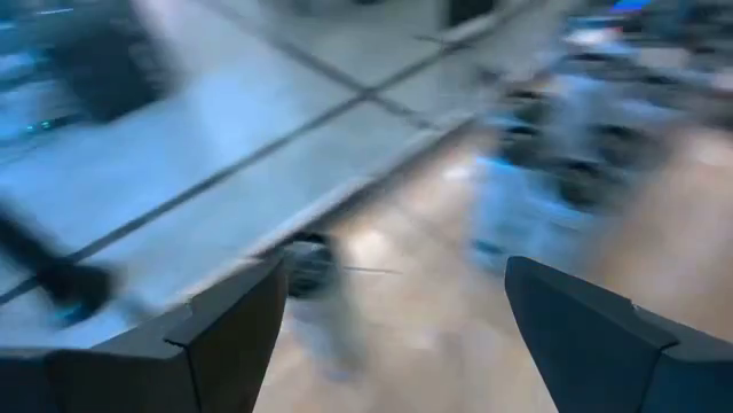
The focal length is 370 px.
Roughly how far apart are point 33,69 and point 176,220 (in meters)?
1.41

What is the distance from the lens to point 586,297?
0.08m

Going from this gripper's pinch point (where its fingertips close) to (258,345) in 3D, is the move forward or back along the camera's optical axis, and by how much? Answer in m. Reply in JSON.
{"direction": "back", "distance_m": 0.024}

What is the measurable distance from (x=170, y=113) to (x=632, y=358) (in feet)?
9.12

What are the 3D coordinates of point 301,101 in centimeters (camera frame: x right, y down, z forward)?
(-42.2, -67.8, 231.9)

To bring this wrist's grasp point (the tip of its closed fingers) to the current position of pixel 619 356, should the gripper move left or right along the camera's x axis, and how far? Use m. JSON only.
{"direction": "right", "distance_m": 0.034}

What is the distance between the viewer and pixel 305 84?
2.46 m

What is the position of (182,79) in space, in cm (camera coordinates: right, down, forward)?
(-135.8, -94.8, 268.2)

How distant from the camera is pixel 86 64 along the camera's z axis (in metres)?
2.17

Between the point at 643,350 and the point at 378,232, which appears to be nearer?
the point at 643,350

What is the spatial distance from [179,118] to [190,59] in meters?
0.83

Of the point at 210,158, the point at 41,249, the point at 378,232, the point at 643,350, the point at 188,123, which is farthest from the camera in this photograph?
the point at 188,123

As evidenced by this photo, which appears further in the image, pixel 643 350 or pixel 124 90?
pixel 124 90

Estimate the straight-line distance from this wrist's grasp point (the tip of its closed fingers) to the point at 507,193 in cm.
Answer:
22.8

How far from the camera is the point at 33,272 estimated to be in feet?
4.17

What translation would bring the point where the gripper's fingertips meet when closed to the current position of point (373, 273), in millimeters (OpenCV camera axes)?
(-5, 53, 314)

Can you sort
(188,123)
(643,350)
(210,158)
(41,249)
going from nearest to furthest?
(643,350) → (41,249) → (210,158) → (188,123)

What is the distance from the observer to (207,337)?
6.4 cm

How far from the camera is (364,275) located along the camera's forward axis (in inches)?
16.63

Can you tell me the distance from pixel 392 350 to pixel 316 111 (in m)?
2.02

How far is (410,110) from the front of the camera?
83.73 inches

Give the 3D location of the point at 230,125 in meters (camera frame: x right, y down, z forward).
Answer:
(-0.836, -0.509, 2.234)

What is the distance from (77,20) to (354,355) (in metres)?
2.73

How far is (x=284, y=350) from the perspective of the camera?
1.228 feet

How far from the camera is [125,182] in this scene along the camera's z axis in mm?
1984

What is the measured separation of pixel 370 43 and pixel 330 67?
40.8cm

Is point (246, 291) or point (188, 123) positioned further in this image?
point (188, 123)
